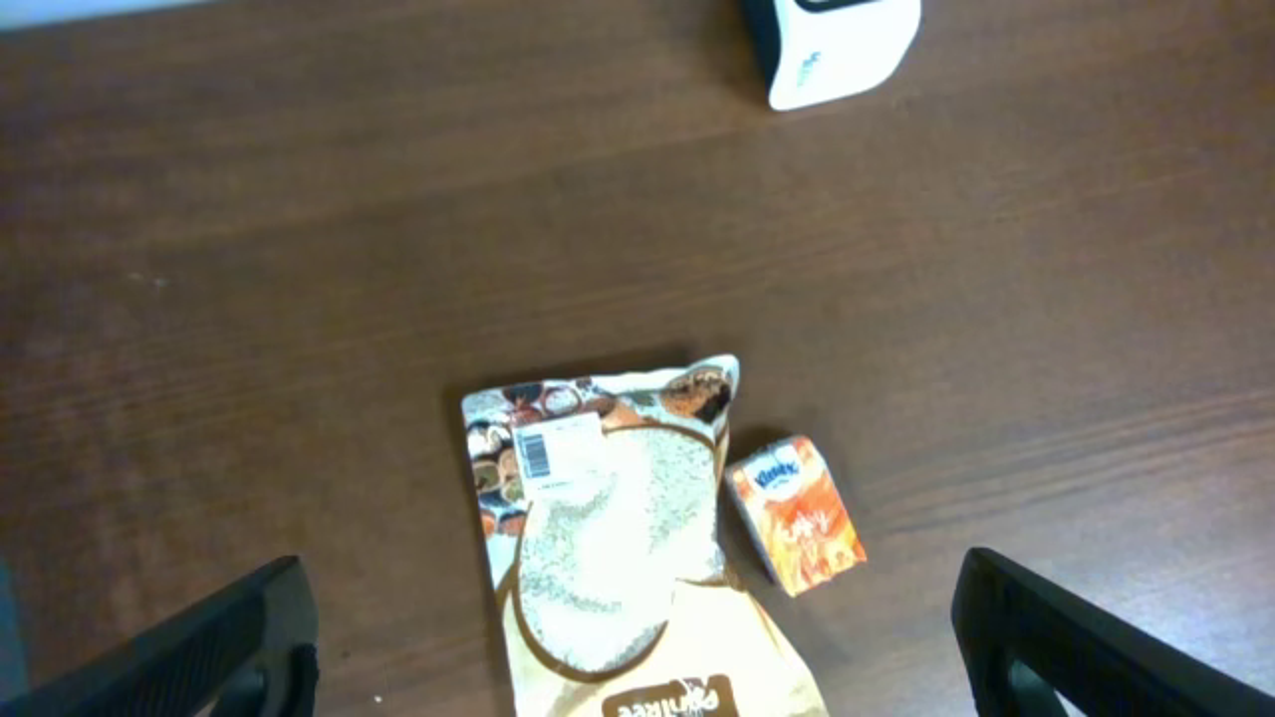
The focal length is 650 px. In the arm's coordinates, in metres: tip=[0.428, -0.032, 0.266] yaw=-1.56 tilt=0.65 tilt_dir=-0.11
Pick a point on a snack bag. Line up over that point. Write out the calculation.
Snack bag: pixel (644, 638)
Spot straight below the gripper: (591, 513)
Gap right in the picture ≈ 0.029 m
Gap up in the picture ≈ -0.064 m
Picture right, in the arm's axes = (cos(yaw), sin(yaw)) = (cos(-1.56), sin(-1.56)) = (0.011, -1.000)
Picture up, in the arm's axes = (-sin(yaw), cos(yaw)) = (1.000, 0.011)
Move = gap right × picture right + gap up × picture up = 0.029 × (0.011, -1.000) + (-0.064) × (1.000, 0.011) = (-0.064, -0.030) m
New position = tip + move = (0.428, -0.032) + (-0.064, -0.030) = (0.364, -0.062) m
Length of the move = √((-0.064)² + (-0.030)²) = 0.071 m
Lined up to begin with (within 0.02 m)? 0.071 ≥ 0.02, so no
